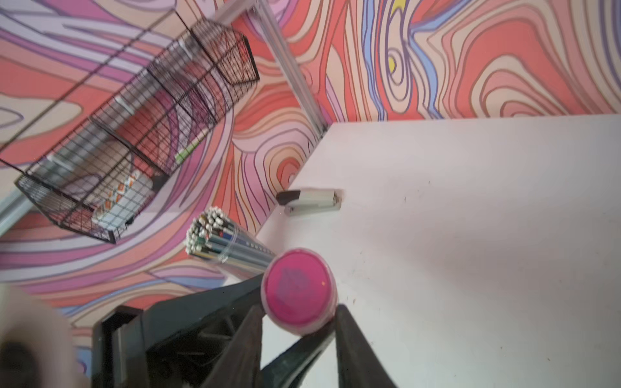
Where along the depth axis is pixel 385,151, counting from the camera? 51.5 cm.
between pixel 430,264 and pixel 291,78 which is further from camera Pixel 291,78.
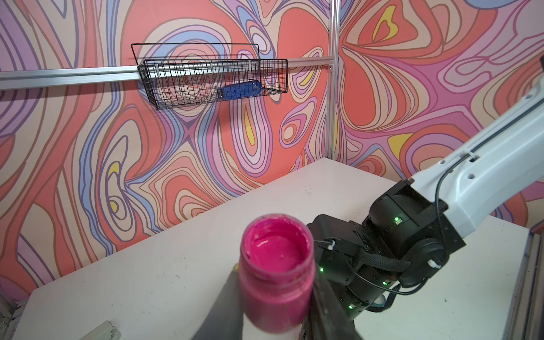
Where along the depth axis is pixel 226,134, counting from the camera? 70.4 cm.
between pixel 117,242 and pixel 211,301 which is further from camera Pixel 117,242.
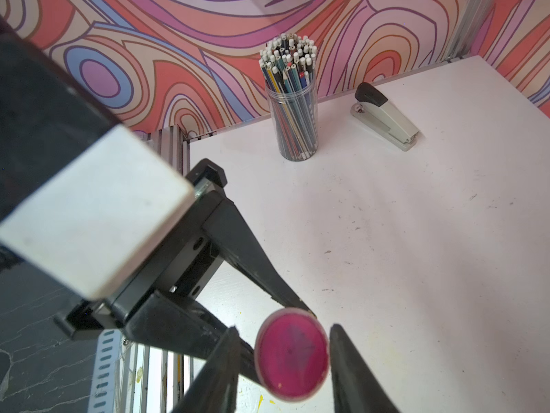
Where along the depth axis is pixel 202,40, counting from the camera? 46.5 cm.
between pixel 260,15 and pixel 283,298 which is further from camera Pixel 260,15.
